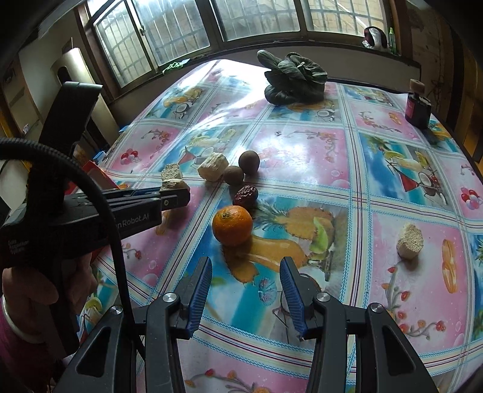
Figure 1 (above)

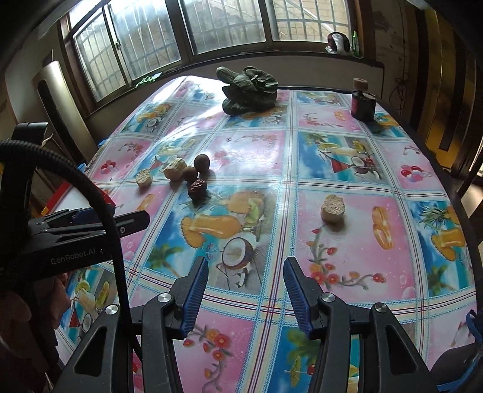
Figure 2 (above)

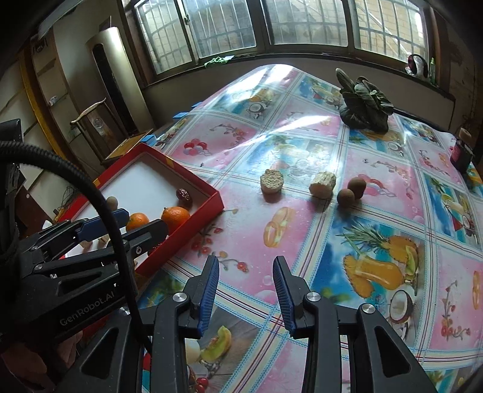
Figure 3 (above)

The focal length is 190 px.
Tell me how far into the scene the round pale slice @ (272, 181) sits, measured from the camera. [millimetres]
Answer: 220
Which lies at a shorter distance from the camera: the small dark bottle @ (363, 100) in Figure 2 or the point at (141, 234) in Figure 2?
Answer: point at (141, 234) in Figure 2
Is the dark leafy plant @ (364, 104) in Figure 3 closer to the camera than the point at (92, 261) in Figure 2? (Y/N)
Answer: N
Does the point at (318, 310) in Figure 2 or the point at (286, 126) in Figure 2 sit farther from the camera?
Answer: point at (286, 126) in Figure 2
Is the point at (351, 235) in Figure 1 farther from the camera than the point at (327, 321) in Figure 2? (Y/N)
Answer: Y
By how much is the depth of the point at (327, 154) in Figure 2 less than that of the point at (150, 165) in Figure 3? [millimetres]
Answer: 69
